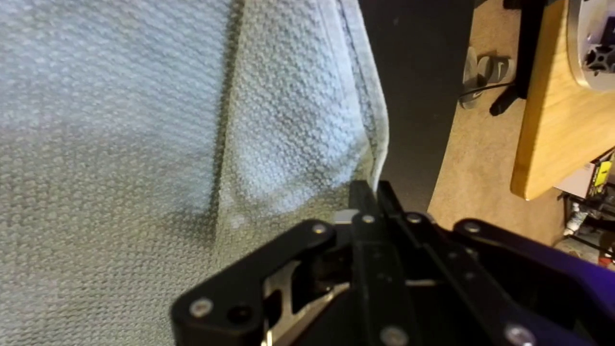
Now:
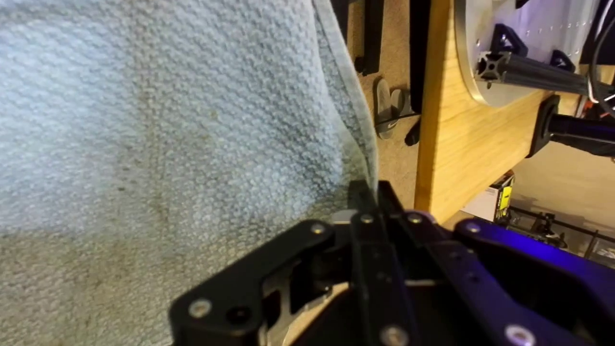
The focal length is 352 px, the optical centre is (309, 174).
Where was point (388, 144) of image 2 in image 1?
[472, 114]
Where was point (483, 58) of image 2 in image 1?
[593, 50]
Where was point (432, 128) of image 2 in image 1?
[536, 112]
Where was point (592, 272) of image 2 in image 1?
on the gripper
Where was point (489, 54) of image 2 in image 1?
[599, 47]
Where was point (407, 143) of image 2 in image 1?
[492, 113]
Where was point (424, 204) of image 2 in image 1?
[522, 180]
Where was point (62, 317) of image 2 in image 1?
hidden
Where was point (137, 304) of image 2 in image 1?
hidden
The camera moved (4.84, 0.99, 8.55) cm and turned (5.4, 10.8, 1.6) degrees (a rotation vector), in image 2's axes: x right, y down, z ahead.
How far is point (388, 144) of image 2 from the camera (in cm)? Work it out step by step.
In image 1: (472, 114)
Lens distortion: small
Without the rotation = (472, 114) rotated by (-5.4, -10.8, -1.6) degrees = (395, 147)
Shift in x = 395 - 388 = 7 px, too small to triangulate
Estimated depth ≈ 160.7 cm
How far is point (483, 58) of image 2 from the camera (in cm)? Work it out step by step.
In image 1: (593, 50)
Lens distortion: small
Without the rotation = (593, 50) rotated by (-5.4, -10.8, -1.6) degrees = (489, 92)
Shift in y = 92 - 58 = 34 px
Pixels from centre = 92 - 174 = -82 px
Depth = (focal length × move down - pixels from centre × move ahead) / shift = (352 × 0.99 - (-82) × 8.55) / 34 = (348.48 - (-701.1)) / 34 = 1049.58 / 34 = 30.9 cm
